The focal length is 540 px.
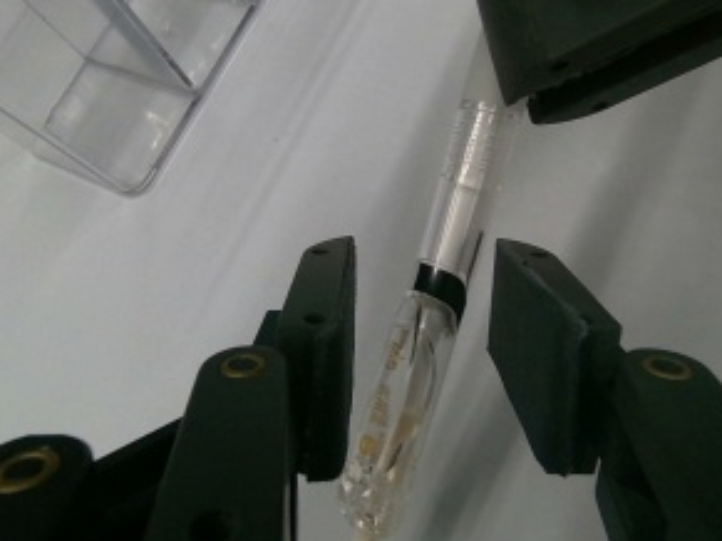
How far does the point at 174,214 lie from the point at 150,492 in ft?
0.429

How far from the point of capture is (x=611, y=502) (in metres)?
0.069

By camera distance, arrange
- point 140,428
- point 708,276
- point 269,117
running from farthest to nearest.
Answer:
point 269,117
point 140,428
point 708,276

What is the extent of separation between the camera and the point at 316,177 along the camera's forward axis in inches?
6.87

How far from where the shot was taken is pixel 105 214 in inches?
7.49

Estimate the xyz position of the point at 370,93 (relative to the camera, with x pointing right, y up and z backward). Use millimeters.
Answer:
(3, 59, -180)

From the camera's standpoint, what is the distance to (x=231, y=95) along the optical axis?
0.632 feet

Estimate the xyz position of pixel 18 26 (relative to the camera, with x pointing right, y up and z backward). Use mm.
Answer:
(-141, 101, -227)

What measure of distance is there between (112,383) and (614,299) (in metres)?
0.150

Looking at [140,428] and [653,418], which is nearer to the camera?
[653,418]

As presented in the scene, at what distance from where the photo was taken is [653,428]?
2.36 inches

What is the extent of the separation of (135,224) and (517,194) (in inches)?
4.97

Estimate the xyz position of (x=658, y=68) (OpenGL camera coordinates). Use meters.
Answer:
(0.048, 0.033, -0.085)

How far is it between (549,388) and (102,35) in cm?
21.6

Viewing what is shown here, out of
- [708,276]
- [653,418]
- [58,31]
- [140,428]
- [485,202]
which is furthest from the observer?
[58,31]

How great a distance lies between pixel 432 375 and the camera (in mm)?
100

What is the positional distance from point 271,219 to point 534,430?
0.375 ft

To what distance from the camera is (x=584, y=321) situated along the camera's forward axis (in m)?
0.074

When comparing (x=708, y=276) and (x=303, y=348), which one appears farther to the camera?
(x=708, y=276)

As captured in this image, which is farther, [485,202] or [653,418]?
[485,202]

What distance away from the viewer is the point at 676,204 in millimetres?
145

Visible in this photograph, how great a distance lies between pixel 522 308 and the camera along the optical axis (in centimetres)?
8.9

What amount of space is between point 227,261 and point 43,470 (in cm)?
11.6
